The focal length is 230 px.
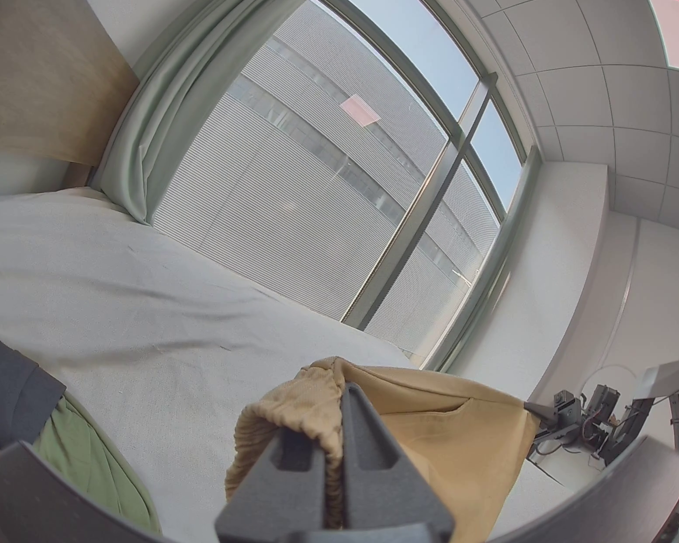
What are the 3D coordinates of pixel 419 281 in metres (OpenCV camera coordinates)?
(0.593, 0.079, 1.640)

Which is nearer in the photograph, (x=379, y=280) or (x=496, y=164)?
(x=379, y=280)

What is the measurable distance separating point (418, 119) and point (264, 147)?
3.639ft

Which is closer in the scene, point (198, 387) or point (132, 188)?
point (198, 387)

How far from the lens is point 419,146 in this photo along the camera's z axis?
143.2 centimetres

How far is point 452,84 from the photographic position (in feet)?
4.636

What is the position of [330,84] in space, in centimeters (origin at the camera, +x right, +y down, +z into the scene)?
(-4.1, -104.8, 103.6)

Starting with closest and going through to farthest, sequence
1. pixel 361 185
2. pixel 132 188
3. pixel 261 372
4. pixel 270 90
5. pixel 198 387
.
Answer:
pixel 198 387 < pixel 261 372 < pixel 132 188 < pixel 270 90 < pixel 361 185

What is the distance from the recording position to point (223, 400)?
11.57 inches

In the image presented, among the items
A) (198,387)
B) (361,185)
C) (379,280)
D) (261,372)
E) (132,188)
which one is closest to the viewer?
(198,387)

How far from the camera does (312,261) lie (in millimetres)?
1298

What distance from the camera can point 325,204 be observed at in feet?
4.078

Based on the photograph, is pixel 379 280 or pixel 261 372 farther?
pixel 379 280

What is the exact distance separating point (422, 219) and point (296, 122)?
3.170ft

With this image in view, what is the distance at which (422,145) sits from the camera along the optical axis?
1441 mm

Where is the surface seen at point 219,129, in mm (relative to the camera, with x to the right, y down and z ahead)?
(-563, -672, 871)

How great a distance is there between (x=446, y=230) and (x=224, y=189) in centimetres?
153.6

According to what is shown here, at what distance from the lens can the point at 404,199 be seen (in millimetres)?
1495

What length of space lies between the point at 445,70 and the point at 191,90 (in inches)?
72.69

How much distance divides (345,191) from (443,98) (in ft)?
3.887

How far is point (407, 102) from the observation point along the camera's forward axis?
1.291 m

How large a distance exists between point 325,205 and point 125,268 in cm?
101.6

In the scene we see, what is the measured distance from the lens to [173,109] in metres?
0.605
